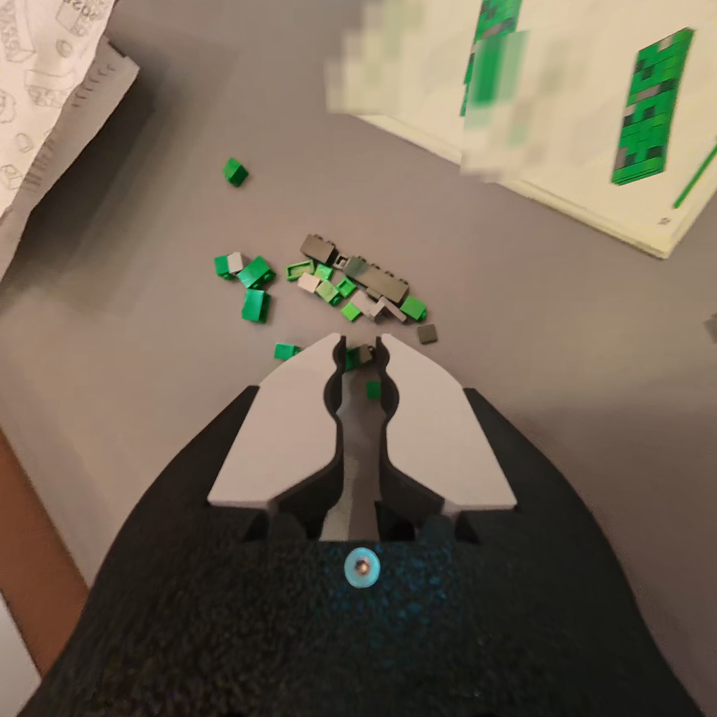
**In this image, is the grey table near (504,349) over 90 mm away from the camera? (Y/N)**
Y

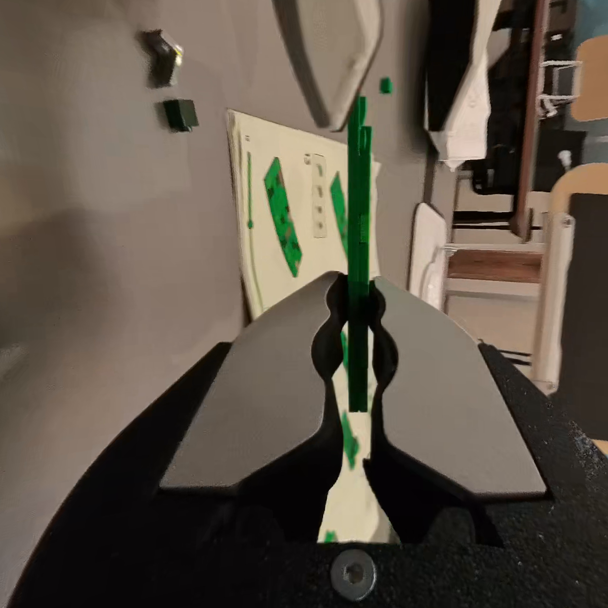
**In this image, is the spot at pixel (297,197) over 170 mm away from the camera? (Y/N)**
Y

